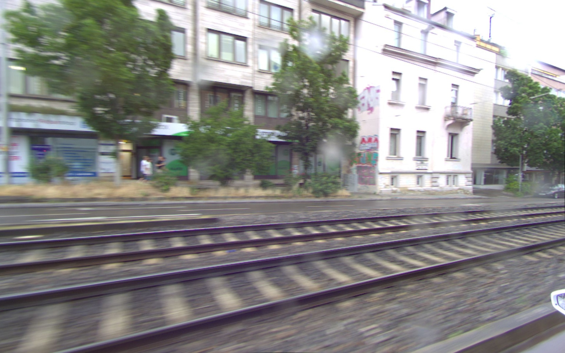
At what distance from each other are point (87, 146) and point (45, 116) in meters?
2.46

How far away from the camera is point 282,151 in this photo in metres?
23.2

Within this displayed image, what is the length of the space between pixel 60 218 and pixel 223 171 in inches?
376

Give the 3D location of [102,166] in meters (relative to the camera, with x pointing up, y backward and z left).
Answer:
(0.73, -17.43, 10.97)

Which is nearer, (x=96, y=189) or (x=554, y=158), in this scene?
(x=96, y=189)

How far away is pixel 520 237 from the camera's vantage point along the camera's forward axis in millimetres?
7542

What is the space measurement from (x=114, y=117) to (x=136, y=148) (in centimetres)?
679

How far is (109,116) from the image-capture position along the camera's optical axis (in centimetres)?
1312

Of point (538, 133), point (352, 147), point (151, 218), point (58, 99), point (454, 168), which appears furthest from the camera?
point (538, 133)

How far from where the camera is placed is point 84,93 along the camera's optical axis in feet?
45.1

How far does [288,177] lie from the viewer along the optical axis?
1847 cm

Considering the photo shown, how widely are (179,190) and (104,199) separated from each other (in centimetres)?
318

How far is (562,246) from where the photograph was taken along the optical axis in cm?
669

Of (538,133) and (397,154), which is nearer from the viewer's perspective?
(397,154)

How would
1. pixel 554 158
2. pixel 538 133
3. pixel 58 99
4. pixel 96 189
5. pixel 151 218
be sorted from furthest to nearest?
pixel 554 158 > pixel 538 133 > pixel 58 99 > pixel 96 189 > pixel 151 218

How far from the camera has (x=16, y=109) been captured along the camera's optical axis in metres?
14.8

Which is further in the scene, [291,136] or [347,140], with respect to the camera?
[347,140]

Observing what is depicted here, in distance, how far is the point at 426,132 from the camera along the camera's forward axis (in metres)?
25.2

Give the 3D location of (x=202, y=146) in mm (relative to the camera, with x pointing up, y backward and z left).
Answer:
(1572, -14604, 4128)

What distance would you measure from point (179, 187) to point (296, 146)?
26.4 feet

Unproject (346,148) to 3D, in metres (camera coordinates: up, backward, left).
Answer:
(2.58, -25.81, -5.54)

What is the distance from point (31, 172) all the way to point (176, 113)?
838 cm

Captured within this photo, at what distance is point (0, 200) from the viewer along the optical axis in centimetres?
1089
